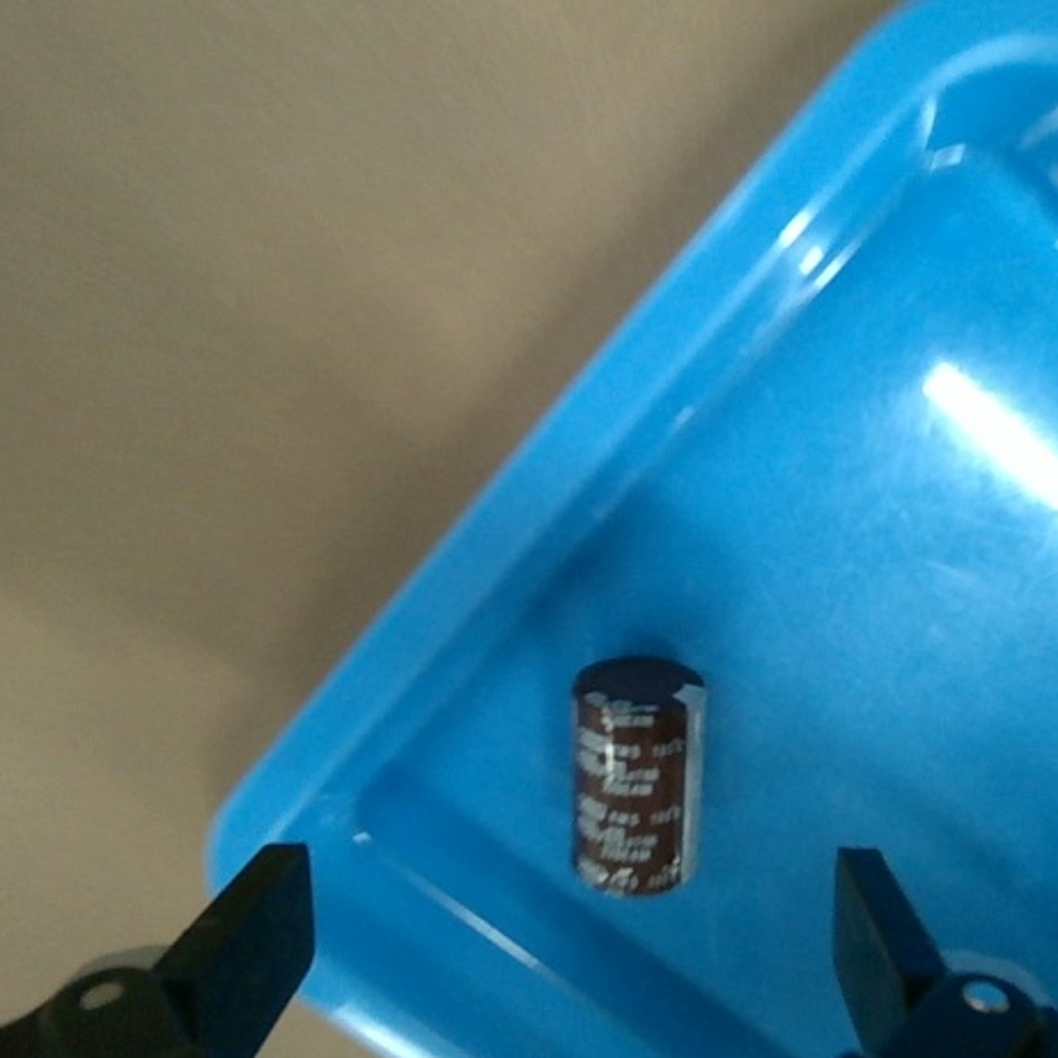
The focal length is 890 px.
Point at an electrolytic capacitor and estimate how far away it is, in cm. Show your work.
Position in the image: (639, 774)
Edge pixels: (638, 657), (638, 896)
Span in the image = 896 - 657 = 239 px
Physical span ≈ 5.1 cm
Distance = focal length × physical span / span in the image = 890 × 5.1 / 239 = 19.0 cm
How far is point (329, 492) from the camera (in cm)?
20.3
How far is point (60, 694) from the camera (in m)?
0.22
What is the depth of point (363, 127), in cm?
17.9
